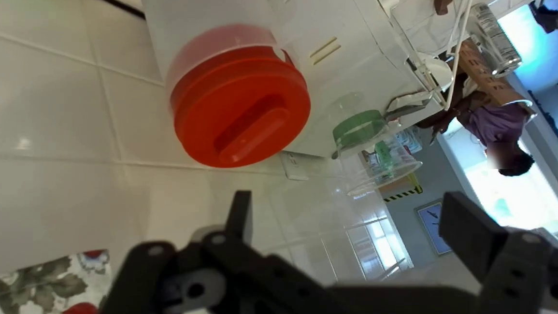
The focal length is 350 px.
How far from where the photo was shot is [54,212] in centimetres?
26.0

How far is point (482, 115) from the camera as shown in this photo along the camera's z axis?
107.51 inches

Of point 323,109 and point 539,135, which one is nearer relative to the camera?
point 323,109

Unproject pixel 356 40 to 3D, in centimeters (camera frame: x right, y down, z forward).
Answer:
(7.8, -11.7, 35.8)

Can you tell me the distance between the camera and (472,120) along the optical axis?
2.828 meters

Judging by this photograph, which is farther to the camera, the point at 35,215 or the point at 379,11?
the point at 379,11

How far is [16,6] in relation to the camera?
311 millimetres

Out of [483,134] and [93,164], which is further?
[483,134]

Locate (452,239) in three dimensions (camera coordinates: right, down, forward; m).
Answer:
(0.073, 0.035, 0.149)

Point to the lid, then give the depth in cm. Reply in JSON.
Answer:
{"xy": [242, 108], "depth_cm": 27.6}

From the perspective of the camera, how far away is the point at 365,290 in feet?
0.308

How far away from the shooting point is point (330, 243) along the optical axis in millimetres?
597

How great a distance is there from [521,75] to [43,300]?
588.3 cm

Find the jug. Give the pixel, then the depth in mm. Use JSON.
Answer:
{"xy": [203, 12], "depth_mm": 298}

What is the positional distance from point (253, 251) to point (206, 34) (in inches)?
8.93

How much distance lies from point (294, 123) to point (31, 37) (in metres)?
0.238

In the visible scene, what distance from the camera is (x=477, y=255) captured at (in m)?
0.131

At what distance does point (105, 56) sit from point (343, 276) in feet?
1.534

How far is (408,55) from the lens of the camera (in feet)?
1.268
